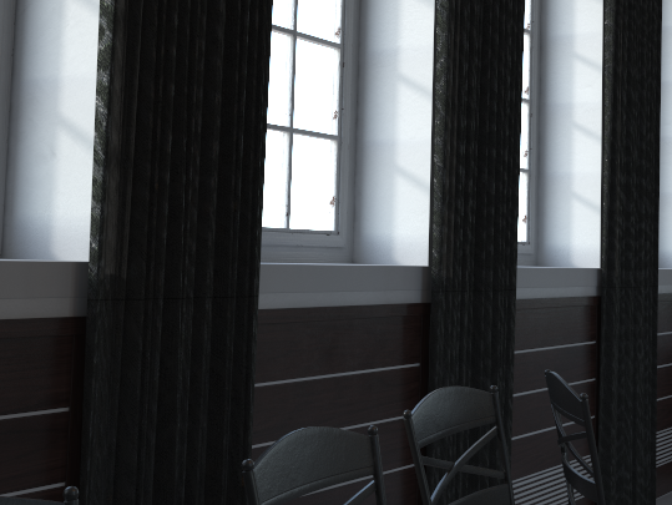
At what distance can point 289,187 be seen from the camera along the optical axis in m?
3.89

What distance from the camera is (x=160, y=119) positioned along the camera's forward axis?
281cm

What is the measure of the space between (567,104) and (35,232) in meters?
3.17

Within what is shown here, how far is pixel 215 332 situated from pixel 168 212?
1.20 feet

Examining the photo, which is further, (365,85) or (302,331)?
(365,85)

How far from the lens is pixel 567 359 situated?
4.94 metres

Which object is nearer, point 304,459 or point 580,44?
point 304,459

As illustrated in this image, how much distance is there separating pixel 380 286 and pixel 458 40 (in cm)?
96

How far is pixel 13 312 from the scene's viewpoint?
8.52 feet

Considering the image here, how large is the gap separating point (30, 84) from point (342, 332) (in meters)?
1.25

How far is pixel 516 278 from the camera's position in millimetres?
4536

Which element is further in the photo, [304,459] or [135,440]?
[135,440]

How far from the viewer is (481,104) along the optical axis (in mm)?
4171

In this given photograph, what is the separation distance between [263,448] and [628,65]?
2.99 metres

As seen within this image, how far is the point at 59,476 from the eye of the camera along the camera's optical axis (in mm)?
2717

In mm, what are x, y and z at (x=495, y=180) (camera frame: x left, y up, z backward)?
(-616, 278, -4227)

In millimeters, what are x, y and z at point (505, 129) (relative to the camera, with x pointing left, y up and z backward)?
(-661, 480, -4254)

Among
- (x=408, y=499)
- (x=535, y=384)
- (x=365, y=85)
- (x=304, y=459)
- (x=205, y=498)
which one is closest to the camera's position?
(x=304, y=459)

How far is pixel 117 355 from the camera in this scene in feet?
9.04

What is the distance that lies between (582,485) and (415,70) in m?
1.82

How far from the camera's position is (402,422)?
3875 mm

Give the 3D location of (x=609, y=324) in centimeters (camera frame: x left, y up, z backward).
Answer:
(-129, -35, -519)

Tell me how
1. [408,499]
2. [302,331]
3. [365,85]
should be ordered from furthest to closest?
[365,85]
[408,499]
[302,331]
